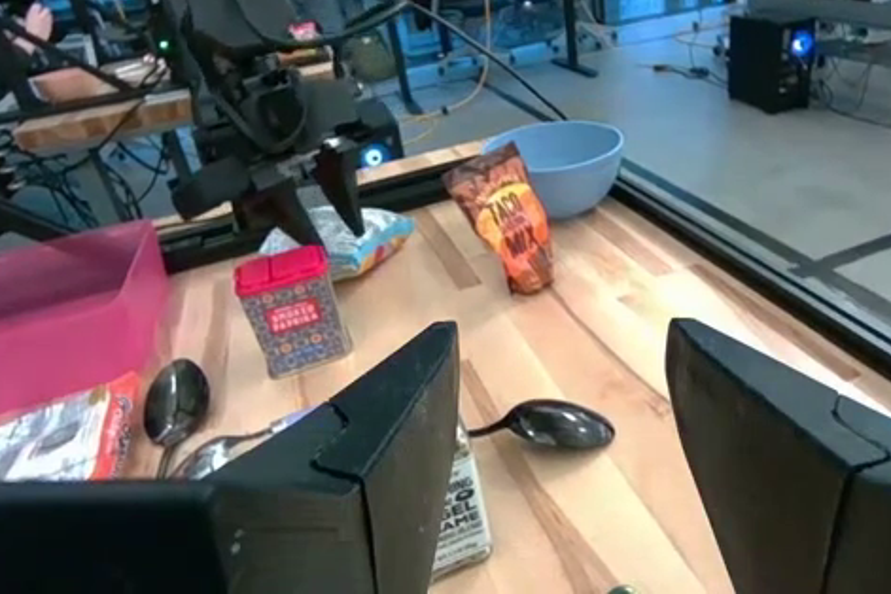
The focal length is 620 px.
Operator: Turned upside down by a half turn, would the image show the small red spice tin near <282, 282> in its left half?
Robot: No
Operator: Suppose two grippers wait at opposite side edges of the image. Which one, left or right, has the shorter reach to the small red spice tin near <282, 282>?
Robot: Left
